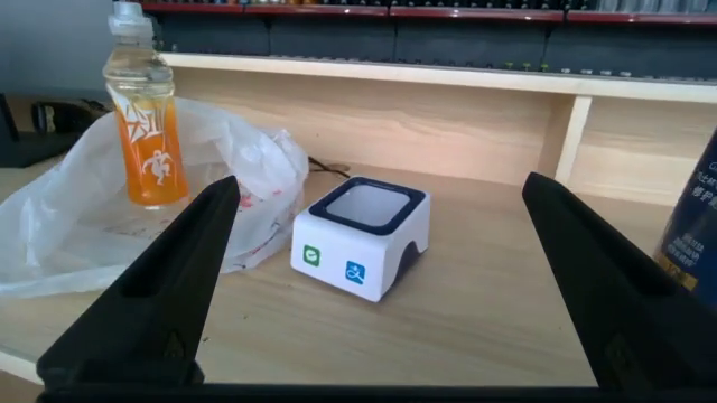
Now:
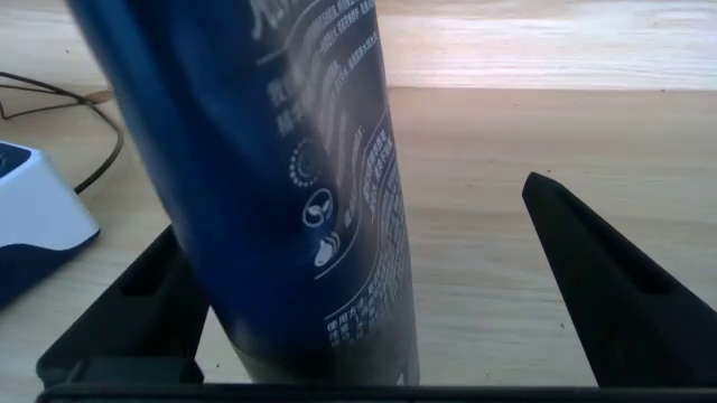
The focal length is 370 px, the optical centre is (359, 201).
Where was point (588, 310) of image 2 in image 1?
on the gripper
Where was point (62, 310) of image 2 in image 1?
[435, 285]
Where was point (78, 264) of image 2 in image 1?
[417, 264]
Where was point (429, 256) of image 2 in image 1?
hidden
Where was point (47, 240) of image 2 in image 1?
[417, 244]
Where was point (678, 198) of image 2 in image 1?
out of view
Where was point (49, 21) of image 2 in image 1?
[318, 116]
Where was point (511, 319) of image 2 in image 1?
out of view
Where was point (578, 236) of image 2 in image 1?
on the gripper
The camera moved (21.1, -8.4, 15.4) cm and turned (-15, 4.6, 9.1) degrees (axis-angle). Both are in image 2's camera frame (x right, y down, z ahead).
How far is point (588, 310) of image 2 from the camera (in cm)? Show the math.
Match in image 1: it moves with the camera, so can't triangulate
Estimated depth ≈ 9.0 cm
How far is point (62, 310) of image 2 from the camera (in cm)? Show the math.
Match in image 1: (435, 285)
Lens distortion: small
With the camera's turn undone = (435, 285) rotated by (15, -4.6, -9.1) degrees = (408, 176)
Shift in x = 408 − 62 = 346 px
Pixels from centre = 408 − 359 = 49 px
Depth = (focal length × move right − pixels from centre × move ahead) ÷ shift = (370 × 21.1 − 49 × 15.4) ÷ 346 = (7807 − 754.6) ÷ 346 = 7052.4 ÷ 346 = 20.4 cm
